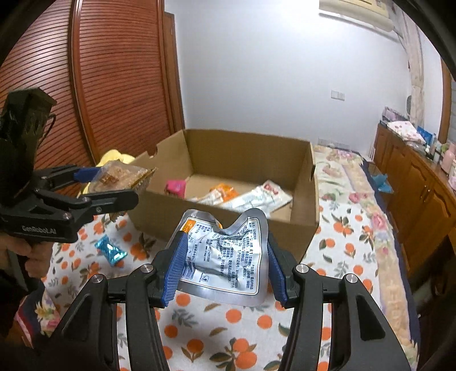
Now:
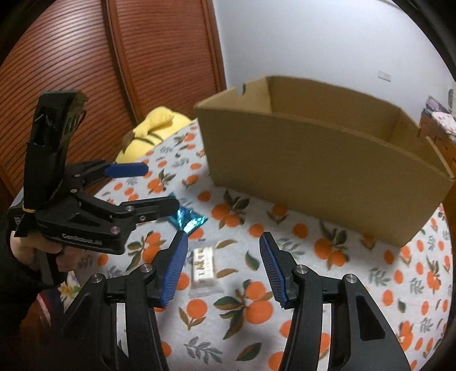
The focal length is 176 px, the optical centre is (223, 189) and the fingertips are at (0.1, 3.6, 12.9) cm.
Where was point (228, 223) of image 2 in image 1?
[139, 258]
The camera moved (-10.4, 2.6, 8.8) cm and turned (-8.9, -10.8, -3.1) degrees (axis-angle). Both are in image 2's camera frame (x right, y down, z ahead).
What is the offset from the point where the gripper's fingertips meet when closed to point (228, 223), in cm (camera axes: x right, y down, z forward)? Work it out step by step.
In image 1: (139, 258)
Lens distortion: too large to triangulate
Depth by eye ≈ 21.5 cm
Right of the camera ≈ 0.7 cm
Down from the camera ≈ 4.3 cm
From the fingertips = (right, down, depth) − fingertips = (0.7, 4.3, 21.5) − (0.1, 3.6, 12.9) = (0.6, 0.7, 8.6) cm
Between the fingers? no
